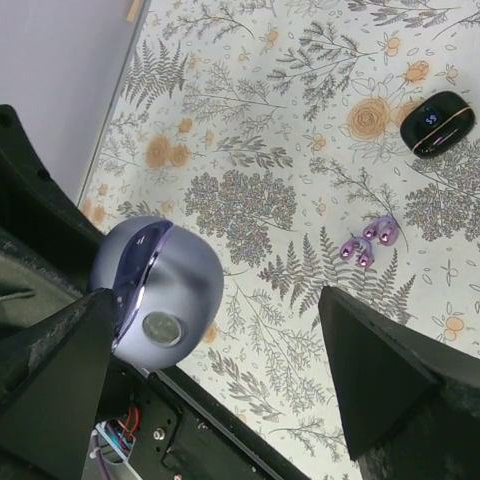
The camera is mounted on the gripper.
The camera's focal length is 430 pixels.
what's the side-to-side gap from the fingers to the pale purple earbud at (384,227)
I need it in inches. 6 inches to the right, roughly.
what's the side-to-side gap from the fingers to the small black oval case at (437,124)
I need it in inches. 7 inches to the right, roughly.
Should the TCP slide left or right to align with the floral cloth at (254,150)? I'd say right.
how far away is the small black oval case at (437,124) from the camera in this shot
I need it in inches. Approximately 14 inches.
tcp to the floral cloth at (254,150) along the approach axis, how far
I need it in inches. Looks like 12 inches.
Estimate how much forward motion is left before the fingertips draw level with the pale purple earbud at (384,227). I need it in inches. 7 inches more.
